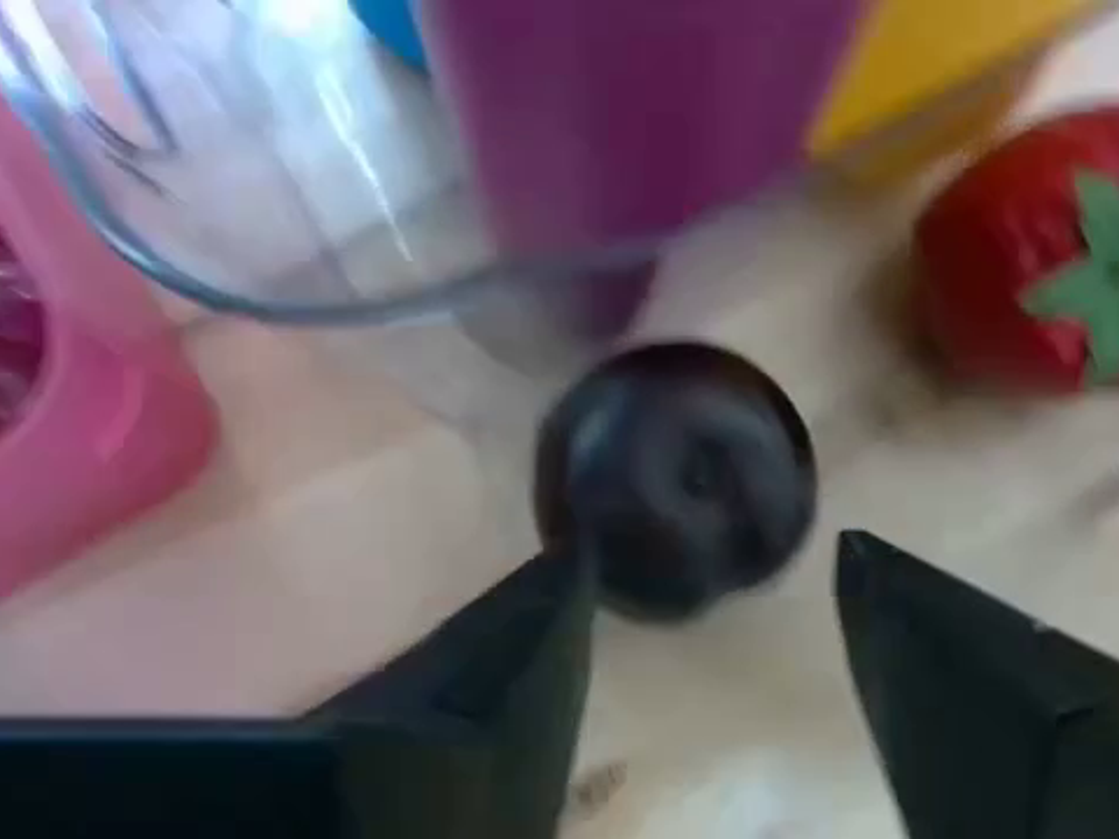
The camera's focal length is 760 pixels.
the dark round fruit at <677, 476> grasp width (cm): 5
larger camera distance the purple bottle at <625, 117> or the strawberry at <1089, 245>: strawberry
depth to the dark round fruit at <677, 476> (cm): 13
